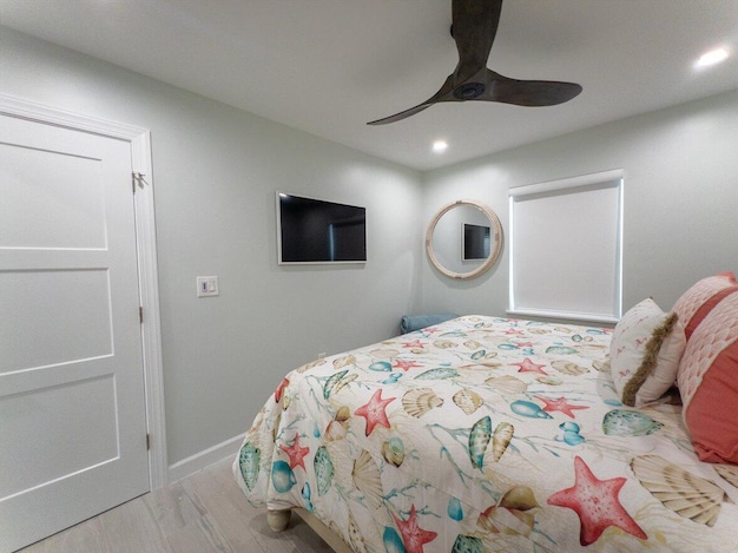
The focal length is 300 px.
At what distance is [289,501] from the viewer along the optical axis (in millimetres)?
1350

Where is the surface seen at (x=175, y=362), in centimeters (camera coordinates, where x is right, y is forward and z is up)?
(-119, 187, -53)

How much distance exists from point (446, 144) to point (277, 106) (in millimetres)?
1499

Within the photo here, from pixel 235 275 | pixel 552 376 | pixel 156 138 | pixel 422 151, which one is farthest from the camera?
pixel 422 151

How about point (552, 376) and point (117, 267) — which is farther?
point (117, 267)

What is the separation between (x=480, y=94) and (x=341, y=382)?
1.53 metres

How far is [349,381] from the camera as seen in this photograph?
1220mm

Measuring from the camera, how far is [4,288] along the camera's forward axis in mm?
1379

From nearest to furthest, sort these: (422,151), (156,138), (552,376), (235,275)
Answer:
(552,376) < (156,138) < (235,275) < (422,151)

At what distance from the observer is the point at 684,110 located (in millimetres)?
2081

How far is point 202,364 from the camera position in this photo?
6.49 feet

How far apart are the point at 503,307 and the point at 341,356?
2.12 m

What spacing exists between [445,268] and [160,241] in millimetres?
2652

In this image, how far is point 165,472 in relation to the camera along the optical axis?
1.80m

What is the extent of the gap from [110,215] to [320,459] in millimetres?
1640

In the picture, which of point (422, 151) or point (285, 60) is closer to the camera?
point (285, 60)

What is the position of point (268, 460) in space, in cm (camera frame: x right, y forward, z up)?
(-47, 141, -86)

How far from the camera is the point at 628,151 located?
2.31 m

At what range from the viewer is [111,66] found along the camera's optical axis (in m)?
1.63

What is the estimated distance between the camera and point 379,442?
3.28 ft

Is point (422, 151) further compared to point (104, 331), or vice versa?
point (422, 151)

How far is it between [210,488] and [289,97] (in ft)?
8.10

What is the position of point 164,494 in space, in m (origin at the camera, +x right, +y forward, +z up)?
(-1.18, 1.74, -1.26)
